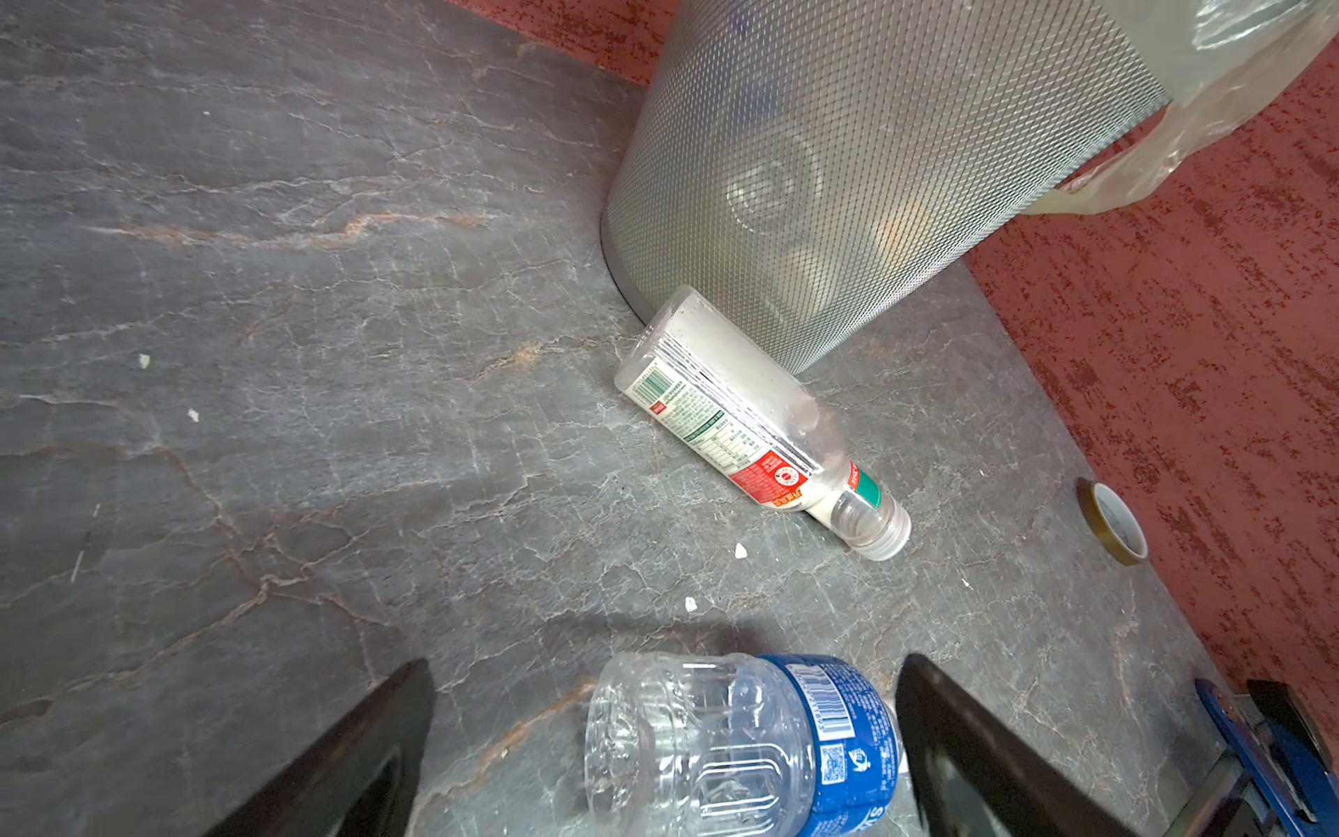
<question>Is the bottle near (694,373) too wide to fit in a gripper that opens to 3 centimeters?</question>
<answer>Yes</answer>
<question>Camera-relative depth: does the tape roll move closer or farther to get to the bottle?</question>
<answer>closer</answer>
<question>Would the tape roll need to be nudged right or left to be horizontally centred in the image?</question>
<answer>left</answer>
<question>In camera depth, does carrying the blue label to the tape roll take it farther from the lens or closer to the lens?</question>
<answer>farther</answer>
